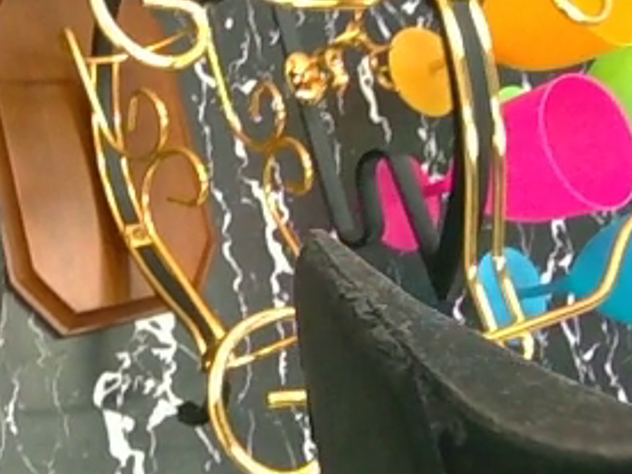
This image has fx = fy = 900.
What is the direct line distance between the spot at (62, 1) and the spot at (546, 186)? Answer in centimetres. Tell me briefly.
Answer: approx 30.8 cm
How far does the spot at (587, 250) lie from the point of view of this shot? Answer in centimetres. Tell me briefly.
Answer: I'd say 77.8 cm.
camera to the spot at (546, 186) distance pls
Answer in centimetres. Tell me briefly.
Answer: It's roughly 54.2 cm from the lens.
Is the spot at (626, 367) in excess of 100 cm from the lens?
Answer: No
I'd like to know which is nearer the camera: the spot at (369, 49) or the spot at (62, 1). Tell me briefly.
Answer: Closer: the spot at (62, 1)
